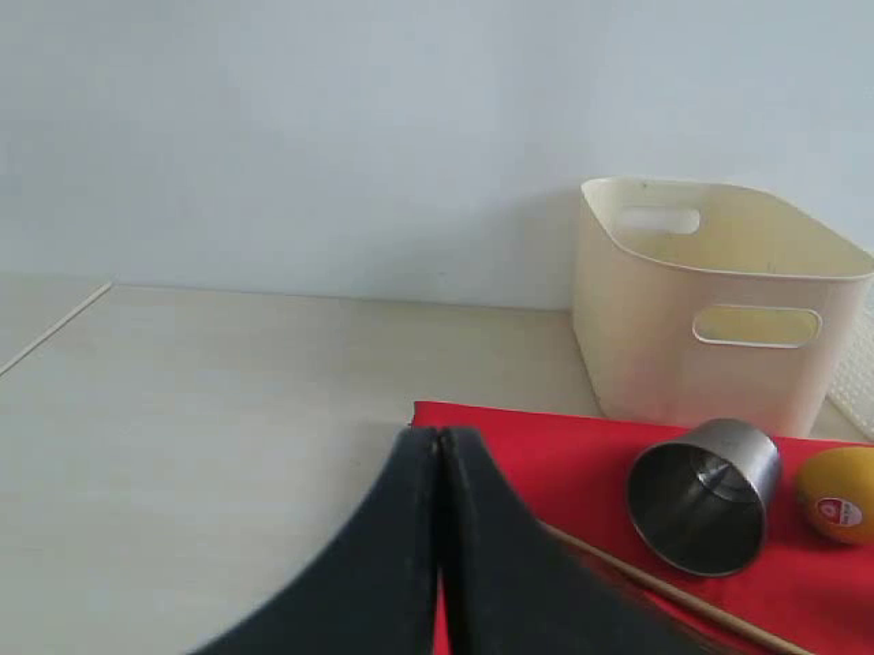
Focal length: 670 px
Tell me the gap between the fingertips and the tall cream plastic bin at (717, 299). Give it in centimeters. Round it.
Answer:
Estimated at 36 cm.
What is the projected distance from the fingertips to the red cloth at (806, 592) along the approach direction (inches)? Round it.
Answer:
7 in more.
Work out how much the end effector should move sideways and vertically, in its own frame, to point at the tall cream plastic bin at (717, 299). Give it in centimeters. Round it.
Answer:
Shift 18 cm right and 8 cm down.
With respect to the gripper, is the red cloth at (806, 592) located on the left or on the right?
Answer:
From what I can see, right.
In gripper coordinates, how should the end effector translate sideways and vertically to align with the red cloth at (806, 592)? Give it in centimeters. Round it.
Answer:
The gripper should go 19 cm right and 20 cm down.
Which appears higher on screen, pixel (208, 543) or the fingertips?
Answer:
The fingertips are higher in the 2D image.
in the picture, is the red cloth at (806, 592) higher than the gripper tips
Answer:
No.
